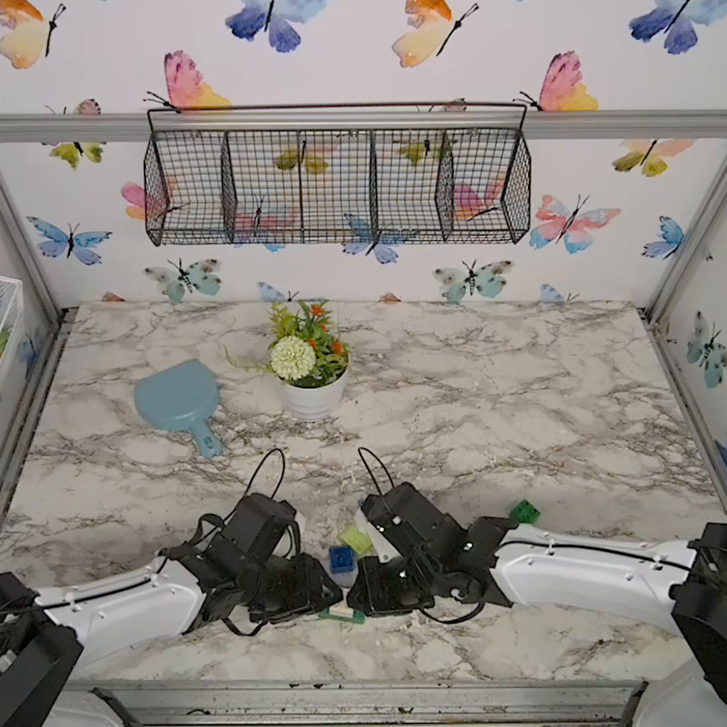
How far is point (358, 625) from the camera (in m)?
0.865
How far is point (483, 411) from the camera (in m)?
1.091
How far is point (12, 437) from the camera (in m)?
1.120
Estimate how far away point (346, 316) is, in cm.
124.0
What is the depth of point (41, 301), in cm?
120.5
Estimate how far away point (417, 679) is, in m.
0.825
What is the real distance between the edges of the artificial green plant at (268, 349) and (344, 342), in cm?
13.2
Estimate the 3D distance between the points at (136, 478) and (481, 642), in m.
0.568
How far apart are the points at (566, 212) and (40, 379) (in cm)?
100.1
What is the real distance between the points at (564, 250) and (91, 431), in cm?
90.1
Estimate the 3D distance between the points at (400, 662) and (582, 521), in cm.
35.4
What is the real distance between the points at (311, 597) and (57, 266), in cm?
79.5
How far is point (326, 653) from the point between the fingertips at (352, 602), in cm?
7.4
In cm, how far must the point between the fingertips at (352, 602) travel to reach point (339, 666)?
8.3
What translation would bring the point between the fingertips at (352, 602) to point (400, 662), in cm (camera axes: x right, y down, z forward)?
6.3, 7.6, -0.9
